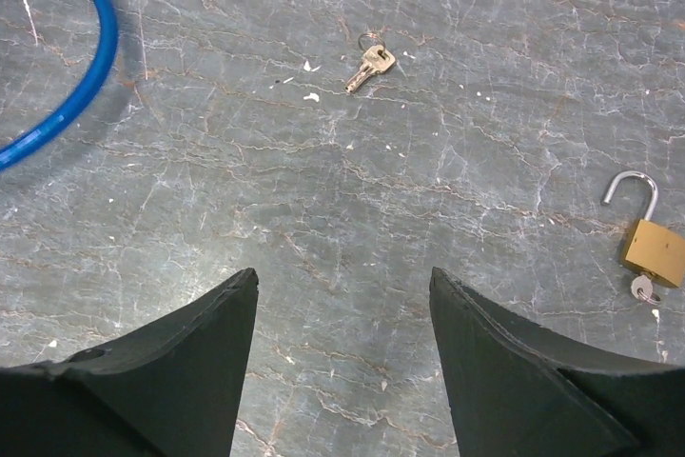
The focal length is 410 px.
### Is a leftward move in the image the correct choice for getting from the key near (377, 59) to the padlock?
(A) yes
(B) no
(B)

### Suppose the image is mirrored across its horizontal midline. Is the padlock then right or left of centre?
(A) left
(B) right
(B)

### Sliding a ruler held flat across the picture from its bottom edge upward, which of the padlock or the key near (377, 59) does the ruler reach first?
(A) the padlock
(B) the key
(A)

